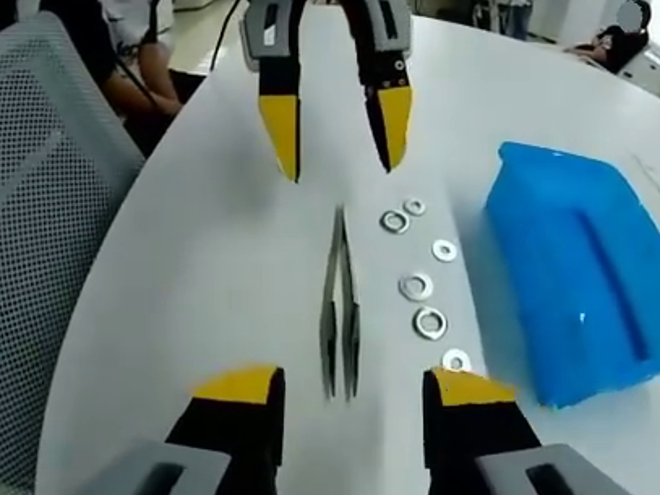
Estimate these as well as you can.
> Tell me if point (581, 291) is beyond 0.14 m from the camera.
yes
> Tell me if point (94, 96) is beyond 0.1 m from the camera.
yes
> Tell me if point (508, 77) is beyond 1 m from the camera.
no
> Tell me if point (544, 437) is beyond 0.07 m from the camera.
yes
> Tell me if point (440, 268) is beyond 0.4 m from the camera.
no
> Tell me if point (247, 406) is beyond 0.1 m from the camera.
no
